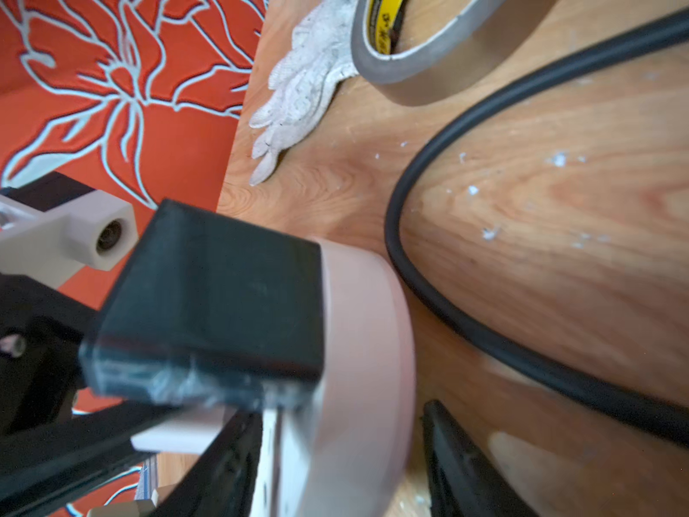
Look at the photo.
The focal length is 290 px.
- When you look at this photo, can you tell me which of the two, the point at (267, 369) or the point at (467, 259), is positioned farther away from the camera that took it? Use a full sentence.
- In this photo, of the point at (267, 369) and the point at (467, 259), the more distant one is the point at (467, 259).
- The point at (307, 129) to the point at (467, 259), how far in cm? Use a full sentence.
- Between the point at (307, 129) and the point at (467, 259), the distance is 17.2 cm.
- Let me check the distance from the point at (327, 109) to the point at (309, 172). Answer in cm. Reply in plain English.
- Straight-line distance, the point at (327, 109) to the point at (309, 172): 4.7 cm.
